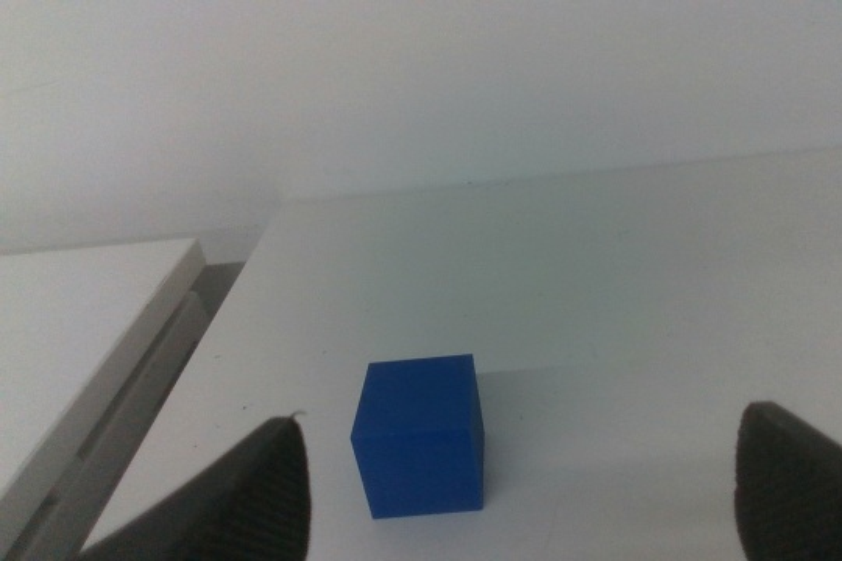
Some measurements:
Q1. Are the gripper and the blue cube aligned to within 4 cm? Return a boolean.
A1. False

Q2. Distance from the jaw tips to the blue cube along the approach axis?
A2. 14.6 cm

